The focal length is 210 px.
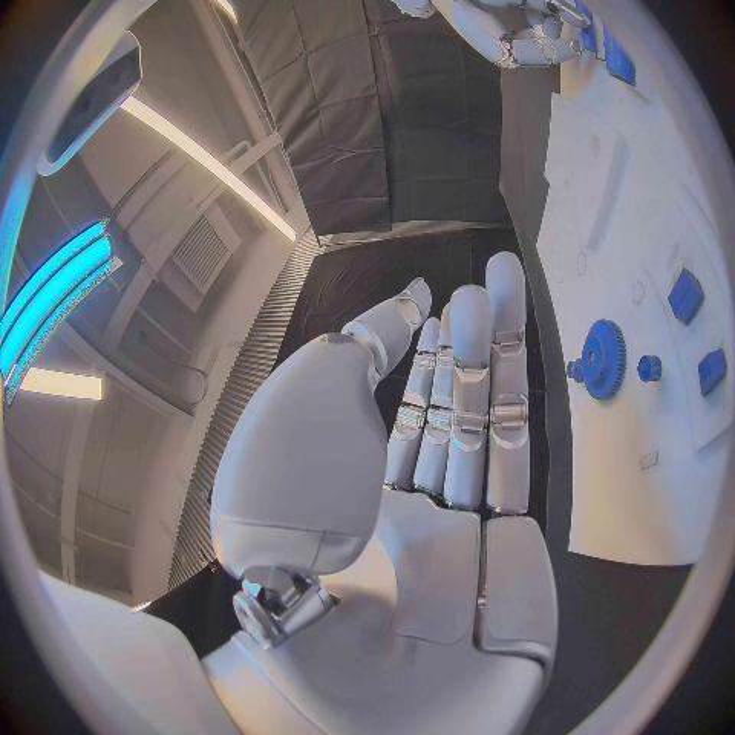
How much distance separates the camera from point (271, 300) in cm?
131.3

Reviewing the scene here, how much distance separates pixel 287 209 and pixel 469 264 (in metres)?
2.348

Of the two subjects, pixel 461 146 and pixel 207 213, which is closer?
pixel 461 146

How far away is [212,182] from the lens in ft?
3.177

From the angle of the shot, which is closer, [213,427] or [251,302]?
[213,427]

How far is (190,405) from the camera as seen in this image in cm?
110.4

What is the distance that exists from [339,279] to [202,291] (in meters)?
1.188

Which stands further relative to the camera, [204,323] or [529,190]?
[204,323]

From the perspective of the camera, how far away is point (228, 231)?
1.403 metres

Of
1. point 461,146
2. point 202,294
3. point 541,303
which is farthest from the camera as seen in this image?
point 202,294

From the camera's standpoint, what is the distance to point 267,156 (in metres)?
1.748

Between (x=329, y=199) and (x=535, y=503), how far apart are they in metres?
1.484

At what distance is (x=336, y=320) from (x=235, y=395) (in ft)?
2.278

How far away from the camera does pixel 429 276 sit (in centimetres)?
92.7

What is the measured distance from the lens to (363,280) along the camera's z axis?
106.1cm

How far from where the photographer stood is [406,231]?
114.1 cm

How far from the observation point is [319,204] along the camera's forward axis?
110.2 cm

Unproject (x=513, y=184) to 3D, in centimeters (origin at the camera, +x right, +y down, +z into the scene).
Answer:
(34.7, -35.7, 35.6)

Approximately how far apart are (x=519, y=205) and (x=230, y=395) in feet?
4.708

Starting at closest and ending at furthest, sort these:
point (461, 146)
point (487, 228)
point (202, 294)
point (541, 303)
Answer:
point (541, 303) → point (461, 146) → point (487, 228) → point (202, 294)

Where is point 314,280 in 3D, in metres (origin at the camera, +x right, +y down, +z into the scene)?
(-0.347, -0.439, 1.221)

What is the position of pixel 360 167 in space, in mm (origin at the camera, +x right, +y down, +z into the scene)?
(-51, -838, 888)

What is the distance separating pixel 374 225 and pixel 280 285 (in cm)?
72.5
